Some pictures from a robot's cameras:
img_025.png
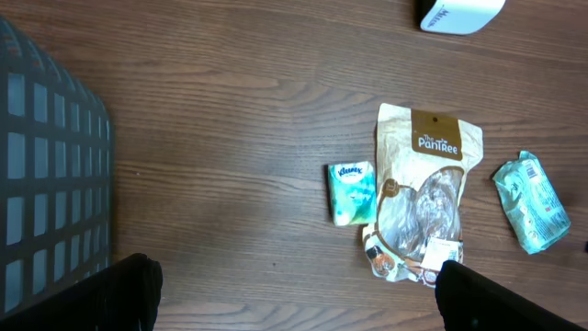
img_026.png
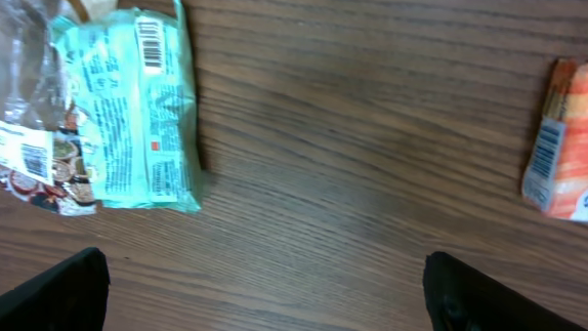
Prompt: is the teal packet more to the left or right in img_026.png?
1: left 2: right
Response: 1

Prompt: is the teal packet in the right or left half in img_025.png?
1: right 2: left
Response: 1

